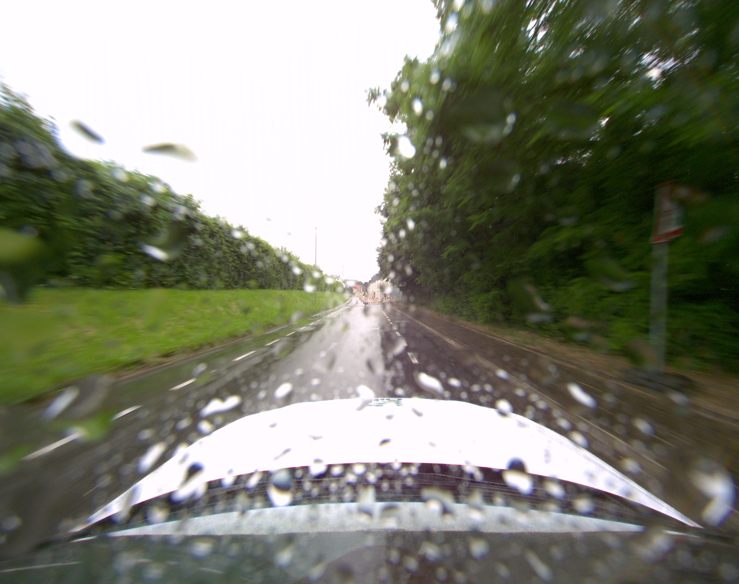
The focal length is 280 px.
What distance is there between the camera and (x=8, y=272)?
6608 millimetres

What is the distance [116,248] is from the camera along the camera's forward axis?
29.5 ft

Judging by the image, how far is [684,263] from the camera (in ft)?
16.0

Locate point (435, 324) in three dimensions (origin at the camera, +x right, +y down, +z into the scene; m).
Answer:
(2.92, 1.43, 12.27)

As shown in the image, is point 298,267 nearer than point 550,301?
No

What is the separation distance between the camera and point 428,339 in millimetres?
9132

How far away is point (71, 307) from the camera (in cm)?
658

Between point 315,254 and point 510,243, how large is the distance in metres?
22.1

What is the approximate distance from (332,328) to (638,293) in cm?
1015

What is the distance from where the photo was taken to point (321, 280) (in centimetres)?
5134

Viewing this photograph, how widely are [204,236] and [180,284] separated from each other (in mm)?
2728

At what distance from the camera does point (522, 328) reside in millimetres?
9248

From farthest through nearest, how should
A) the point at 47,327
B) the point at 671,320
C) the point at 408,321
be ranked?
the point at 408,321, the point at 47,327, the point at 671,320

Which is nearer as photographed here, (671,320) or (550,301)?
(671,320)

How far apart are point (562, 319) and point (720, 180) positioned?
153 inches

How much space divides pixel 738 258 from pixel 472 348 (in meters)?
4.61

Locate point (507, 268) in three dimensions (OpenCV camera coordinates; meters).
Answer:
(4.51, -0.77, 9.06)

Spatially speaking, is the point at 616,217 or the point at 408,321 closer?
the point at 616,217

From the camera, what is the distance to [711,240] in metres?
3.69

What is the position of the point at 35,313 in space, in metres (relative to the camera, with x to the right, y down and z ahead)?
(-6.82, 0.44, 5.91)

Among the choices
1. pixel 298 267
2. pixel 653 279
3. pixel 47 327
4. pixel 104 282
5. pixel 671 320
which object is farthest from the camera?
pixel 298 267

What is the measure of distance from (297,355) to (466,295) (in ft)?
28.8

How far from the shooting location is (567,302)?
612 centimetres
